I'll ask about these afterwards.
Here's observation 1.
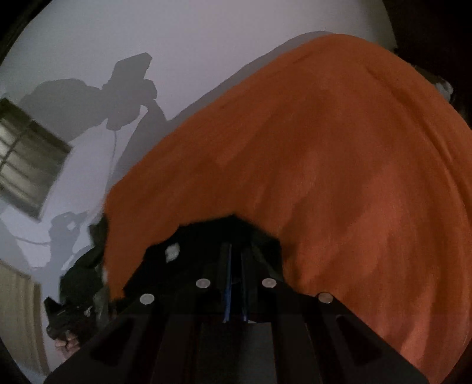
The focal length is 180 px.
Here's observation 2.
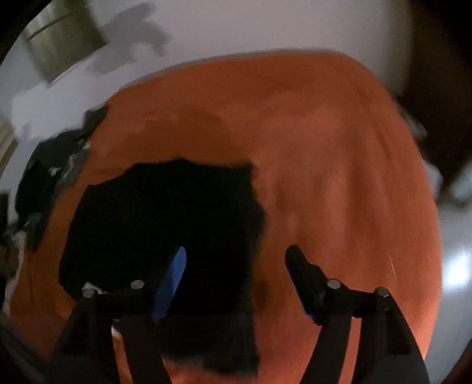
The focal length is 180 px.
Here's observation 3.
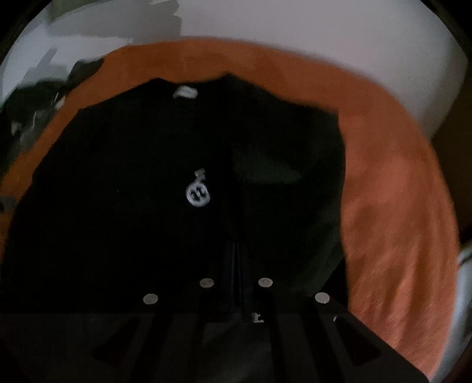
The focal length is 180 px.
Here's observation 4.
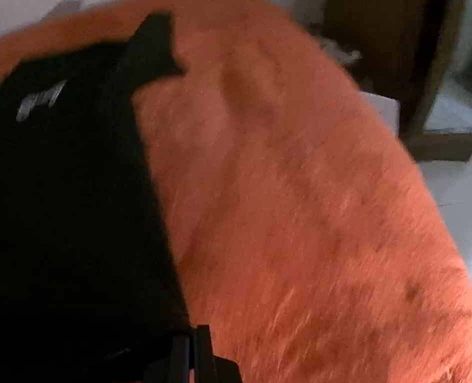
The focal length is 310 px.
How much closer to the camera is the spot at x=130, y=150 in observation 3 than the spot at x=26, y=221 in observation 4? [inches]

2.0

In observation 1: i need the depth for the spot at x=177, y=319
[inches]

2.3

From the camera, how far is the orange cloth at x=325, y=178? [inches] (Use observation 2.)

9.9

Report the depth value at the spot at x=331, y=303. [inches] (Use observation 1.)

2.5

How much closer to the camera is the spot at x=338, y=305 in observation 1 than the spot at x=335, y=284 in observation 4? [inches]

5.8

